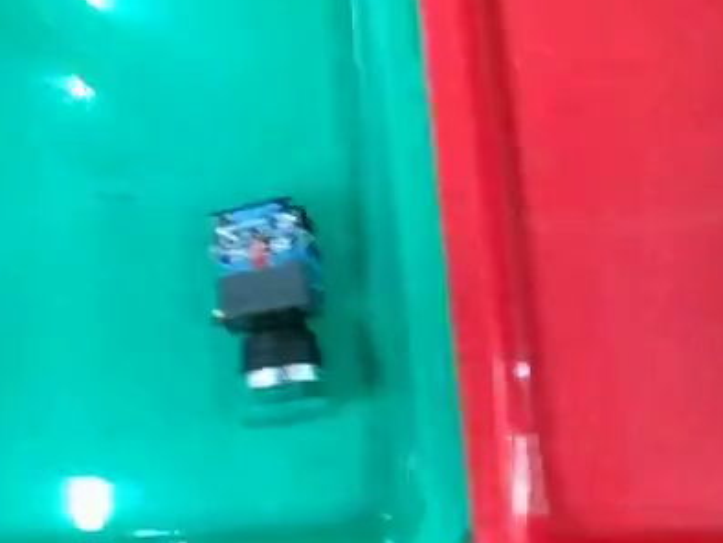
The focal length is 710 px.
1. Can you estimate how far the surface at (266, 510) is from the green tray at (11, 323)? Roughly is fine. Answer in a sentence.
In the real scene, the green tray at (11, 323) and the surface at (266, 510) are separated by 0.13 m, point to point.
2. Can you estimate how far the surface at (349, 457) is from the surface at (153, 362)? Roughly is fine. Answer in a sentence.
In the real scene, the surface at (153, 362) and the surface at (349, 457) are separated by 0.09 m, point to point.
3. Can you estimate how far the surface at (74, 162) is from the surface at (692, 452)? Roughly is fine. Answer in a sentence.
In the real scene, the surface at (692, 452) and the surface at (74, 162) are separated by 0.27 m, point to point.
